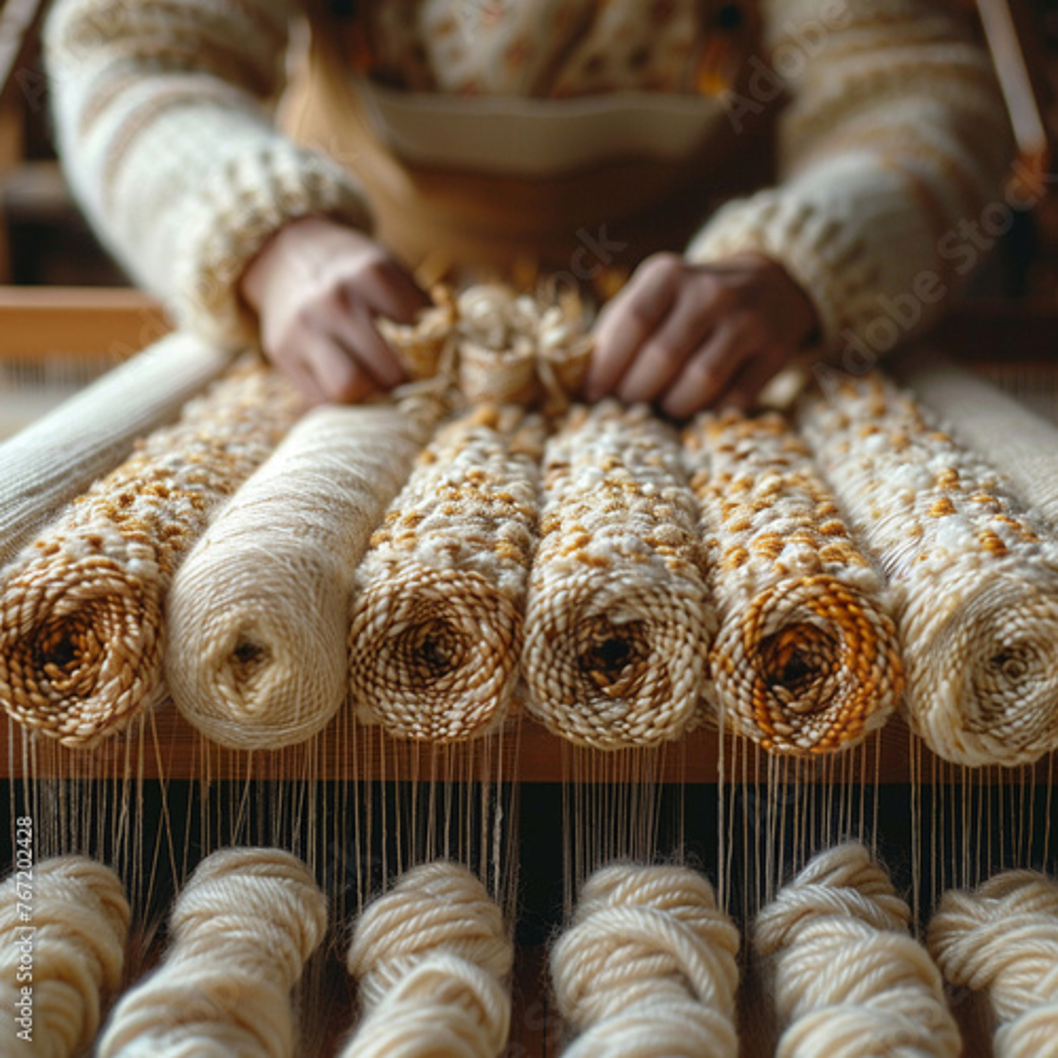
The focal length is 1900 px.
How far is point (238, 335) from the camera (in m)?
1.133
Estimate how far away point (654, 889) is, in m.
0.761
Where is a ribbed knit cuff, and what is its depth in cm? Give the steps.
Location: (250, 227)
Opposite edges: (176, 316), (318, 153)
Span in pixels = √((318 − 176)² + (316 − 153)²) = 216 px
Physical span ≈ 12.4 cm
Depth = focal length × physical span ÷ span in pixels = 1900 × 12.4 ÷ 216 = 109.1 cm
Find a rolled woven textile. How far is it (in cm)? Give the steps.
Location: (790, 593)
Opposite edges: (735, 415), (832, 750)
Span in pixels = √((832 − 735)² + (750 − 415)²) = 349 px
Physical span ≈ 13.6 cm
Depth = focal length × physical span ÷ span in pixels = 1900 × 13.6 ÷ 349 = 74.0 cm
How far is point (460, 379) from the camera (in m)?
1.043
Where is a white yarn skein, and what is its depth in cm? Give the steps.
Location: (286, 578)
Opposite edges: (214, 739), (362, 409)
Span in pixels = √((362 − 214)² + (739 − 409)²) = 362 px
Physical span ≈ 14.2 cm
Depth = focal length × physical span ÷ span in pixels = 1900 × 14.2 ÷ 362 = 74.5 cm
